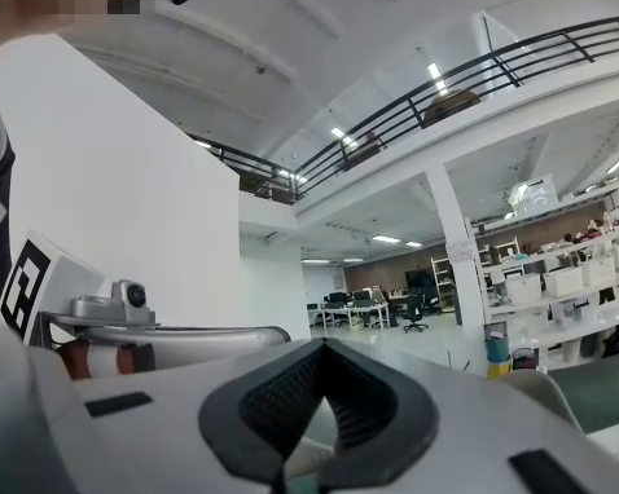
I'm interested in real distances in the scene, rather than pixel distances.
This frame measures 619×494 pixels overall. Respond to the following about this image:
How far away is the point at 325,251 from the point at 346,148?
10.476 feet

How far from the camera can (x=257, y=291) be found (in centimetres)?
405.7

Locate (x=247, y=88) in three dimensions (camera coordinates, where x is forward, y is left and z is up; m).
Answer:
(3.543, 1.416, 3.447)

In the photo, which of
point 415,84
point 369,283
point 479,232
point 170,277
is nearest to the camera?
point 170,277

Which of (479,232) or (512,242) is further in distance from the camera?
(512,242)

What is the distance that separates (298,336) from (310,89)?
5.440 m

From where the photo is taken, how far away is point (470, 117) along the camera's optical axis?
1.390m

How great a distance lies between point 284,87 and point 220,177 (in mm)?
3927

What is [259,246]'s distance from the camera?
4336mm

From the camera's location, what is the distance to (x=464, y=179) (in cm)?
235.0

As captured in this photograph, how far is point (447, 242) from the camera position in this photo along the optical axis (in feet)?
5.535

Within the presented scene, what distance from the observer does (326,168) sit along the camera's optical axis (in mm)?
3273

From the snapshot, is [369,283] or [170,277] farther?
[369,283]

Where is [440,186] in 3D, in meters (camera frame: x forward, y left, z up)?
(1.743, -1.371, 0.642)

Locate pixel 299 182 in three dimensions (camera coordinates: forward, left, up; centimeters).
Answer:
(395.7, 21.3, 132.8)

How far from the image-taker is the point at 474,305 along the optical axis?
1.449 m

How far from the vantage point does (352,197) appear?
8.603ft

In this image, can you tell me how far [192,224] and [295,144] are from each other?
17.112 feet

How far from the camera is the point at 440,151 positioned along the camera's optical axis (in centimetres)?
172.6

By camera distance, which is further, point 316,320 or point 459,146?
point 316,320

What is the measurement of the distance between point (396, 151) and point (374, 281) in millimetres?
4738

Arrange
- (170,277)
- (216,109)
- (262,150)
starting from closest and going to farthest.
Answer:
(170,277)
(216,109)
(262,150)

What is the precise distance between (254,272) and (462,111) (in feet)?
14.188
